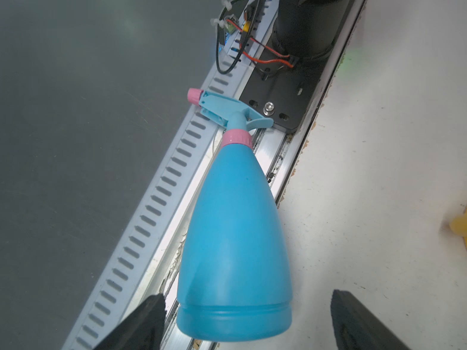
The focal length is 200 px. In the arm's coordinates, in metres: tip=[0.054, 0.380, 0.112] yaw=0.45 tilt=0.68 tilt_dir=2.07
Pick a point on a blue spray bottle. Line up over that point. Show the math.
Blue spray bottle: at (218, 316)
Going straight down, the gripper lands at: (240, 289)
Offset right in the image ≈ -0.013 m
Offset up in the image ≈ -0.013 m
Image right, in the arm's axes = (cos(yaw), sin(yaw)) = (cos(0.45), sin(0.45)) = (0.900, 0.435)
Image up, in the arm's axes = (-sin(yaw), cos(yaw)) = (-0.435, 0.900)
Move = offset right · image right + offset up · image up = -0.013 · (0.900, 0.435) + (-0.013) · (-0.435, 0.900) = (-0.006, -0.017) m
New position = tip + move = (0.054, 0.380) + (-0.006, -0.017) = (0.048, 0.363) m
Length of the move = √((-0.006)² + (-0.017)²) = 0.018 m
Lined up to begin with (within 0.02 m)? 0.018 < 0.02, so yes
